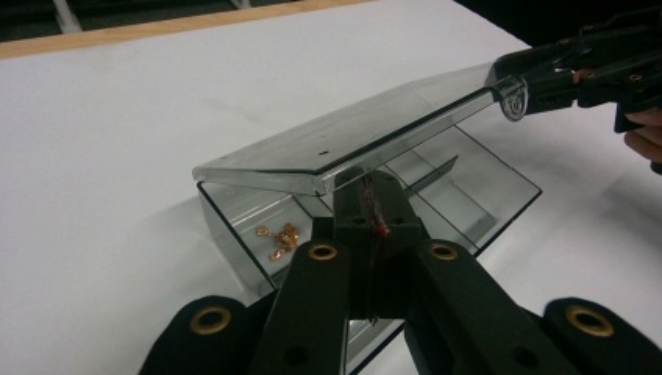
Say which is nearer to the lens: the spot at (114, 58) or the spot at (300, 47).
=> the spot at (114, 58)
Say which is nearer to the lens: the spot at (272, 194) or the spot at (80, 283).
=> the spot at (80, 283)
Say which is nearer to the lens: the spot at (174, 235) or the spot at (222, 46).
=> the spot at (174, 235)
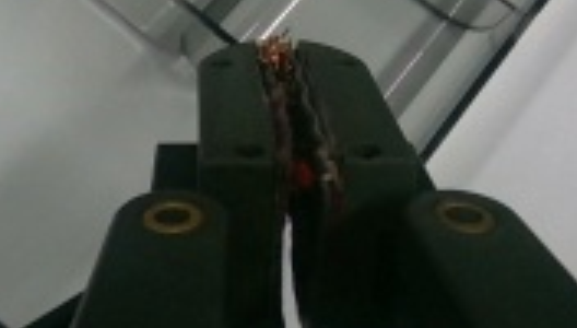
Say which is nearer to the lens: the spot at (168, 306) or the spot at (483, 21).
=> the spot at (168, 306)
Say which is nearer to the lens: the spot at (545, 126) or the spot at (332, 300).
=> the spot at (332, 300)
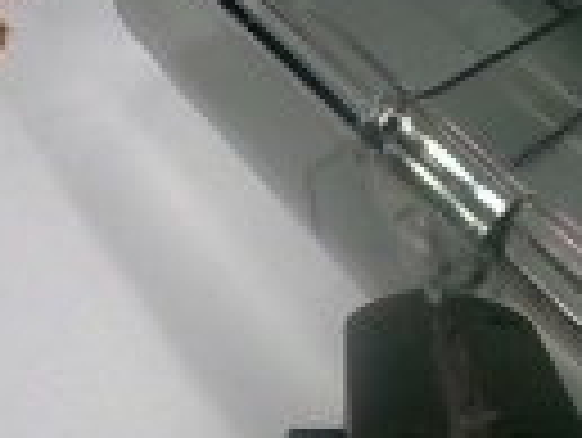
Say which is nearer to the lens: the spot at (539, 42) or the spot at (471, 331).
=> the spot at (471, 331)
